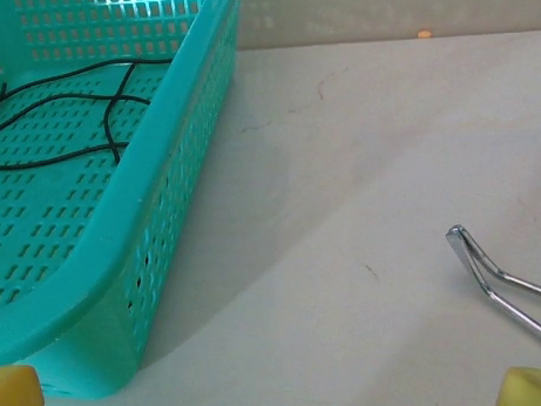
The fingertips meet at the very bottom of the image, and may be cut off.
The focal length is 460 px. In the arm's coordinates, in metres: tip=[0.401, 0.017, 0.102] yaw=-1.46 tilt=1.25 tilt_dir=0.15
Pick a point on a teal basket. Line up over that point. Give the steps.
Teal basket: at (34, 2)
Going straight down, the gripper lands: below the image
Offset right in the image ≈ -0.196 m
Offset up in the image ≈ 0.346 m
Image right, in the arm's axes = (cos(yaw), sin(yaw)) = (cos(-1.46), sin(-1.46)) = (0.111, -0.994)
Image up, in the arm's axes = (-sin(yaw), cos(yaw)) = (0.994, 0.111)
Move = offset right × image right + offset up × image up = -0.196 × (0.111, -0.994) + 0.346 × (0.994, 0.111) = (0.322, 0.233) m
Goal = tip + move = (0.401, 0.017) + (0.322, 0.233) = (0.723, 0.250) m
Length of the move = √(0.322² + 0.233²) = 0.397 m
Lined up already (within 0.02 m)? 0.397 ≥ 0.02, so no
